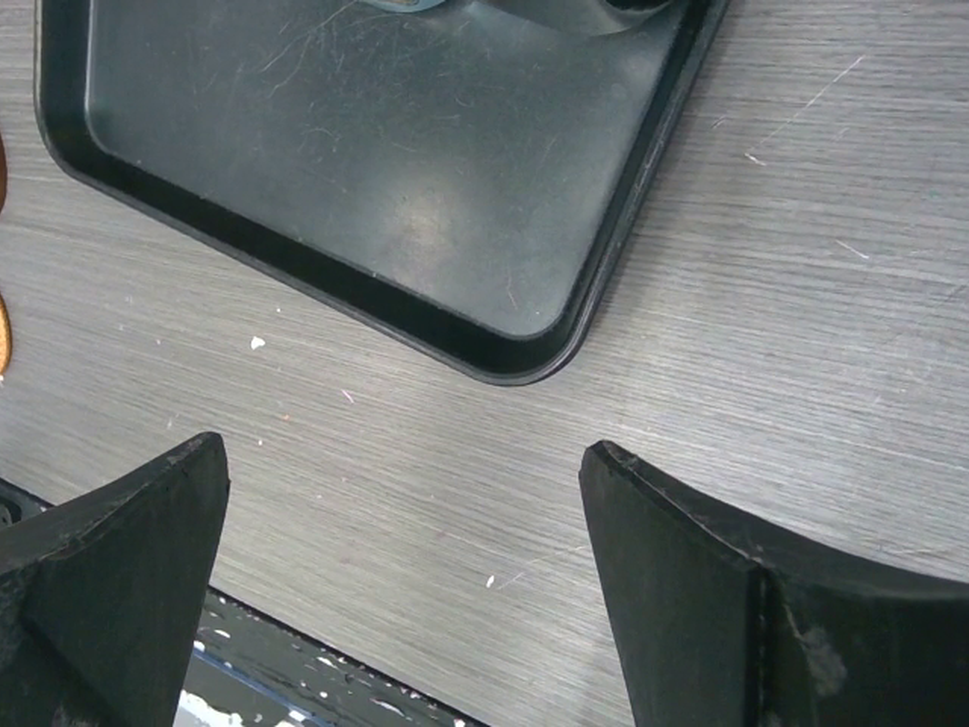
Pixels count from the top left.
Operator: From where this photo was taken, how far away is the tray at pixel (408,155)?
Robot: It's 30 cm away.
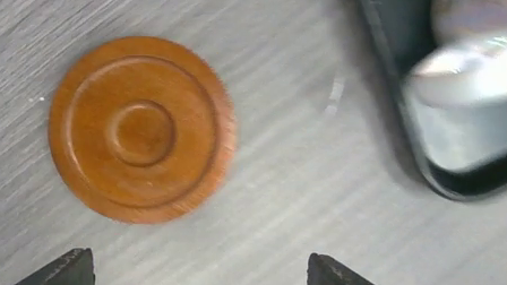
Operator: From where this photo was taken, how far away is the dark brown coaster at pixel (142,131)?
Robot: It's 29 cm away.
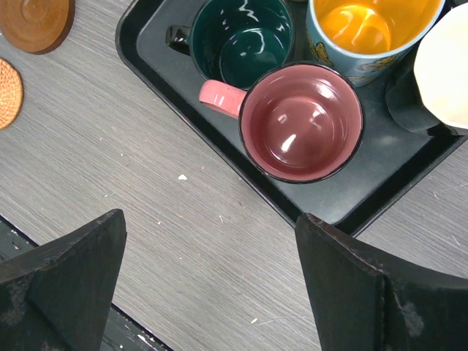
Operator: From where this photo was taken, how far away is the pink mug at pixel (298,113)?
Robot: It's 24 cm away.
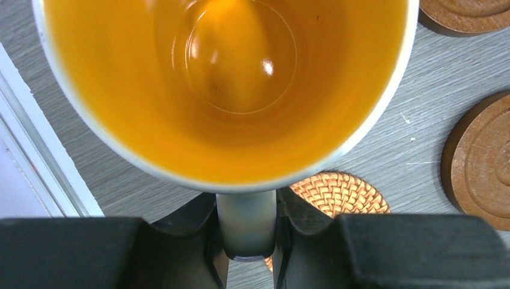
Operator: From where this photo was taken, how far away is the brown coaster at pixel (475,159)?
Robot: It's 19 cm away.
